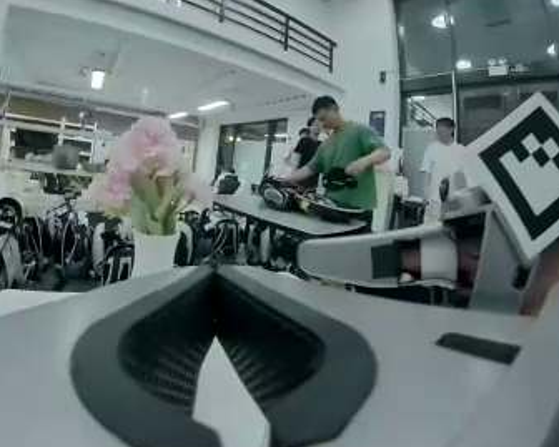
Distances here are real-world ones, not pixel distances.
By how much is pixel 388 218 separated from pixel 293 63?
9.435 feet

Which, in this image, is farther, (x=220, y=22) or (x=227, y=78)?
(x=227, y=78)

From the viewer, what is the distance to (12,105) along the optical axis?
132.80 inches

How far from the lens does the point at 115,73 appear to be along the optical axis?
315.3cm

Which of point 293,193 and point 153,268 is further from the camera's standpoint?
point 293,193

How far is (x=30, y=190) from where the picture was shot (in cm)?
216.5

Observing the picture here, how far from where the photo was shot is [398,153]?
381.7 centimetres

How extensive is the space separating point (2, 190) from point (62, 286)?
5.533ft

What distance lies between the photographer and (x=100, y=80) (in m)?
2.991

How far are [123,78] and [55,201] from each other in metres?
2.915

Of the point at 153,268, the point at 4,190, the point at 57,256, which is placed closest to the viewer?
the point at 153,268

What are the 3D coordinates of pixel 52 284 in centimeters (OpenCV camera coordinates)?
(-151.0, 55.4, 136.1)

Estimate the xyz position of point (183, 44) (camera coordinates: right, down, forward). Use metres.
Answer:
(-1.029, -2.038, 2.227)

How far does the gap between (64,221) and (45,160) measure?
3.600ft

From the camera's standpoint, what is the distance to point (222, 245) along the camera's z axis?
2617 mm

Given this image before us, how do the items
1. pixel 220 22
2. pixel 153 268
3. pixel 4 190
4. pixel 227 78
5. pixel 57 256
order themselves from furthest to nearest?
1. pixel 227 78
2. pixel 220 22
3. pixel 4 190
4. pixel 57 256
5. pixel 153 268

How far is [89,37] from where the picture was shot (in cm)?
188.0

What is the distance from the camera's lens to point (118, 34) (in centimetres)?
185.5

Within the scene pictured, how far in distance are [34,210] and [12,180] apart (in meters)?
0.801

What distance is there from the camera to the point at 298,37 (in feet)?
11.993

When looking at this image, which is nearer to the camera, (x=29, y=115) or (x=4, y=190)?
(x=4, y=190)

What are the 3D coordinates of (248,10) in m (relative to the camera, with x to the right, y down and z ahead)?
(-0.294, -3.157, 2.891)

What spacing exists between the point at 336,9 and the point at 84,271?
19.188 ft
